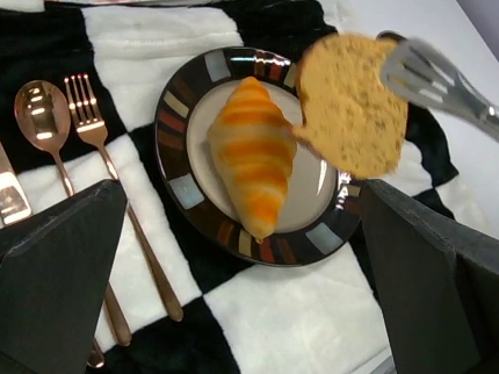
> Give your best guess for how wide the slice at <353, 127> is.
Approx. 8.5cm.
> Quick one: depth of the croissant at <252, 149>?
Approx. 38.0cm.
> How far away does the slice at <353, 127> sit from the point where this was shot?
Approx. 33.6cm.
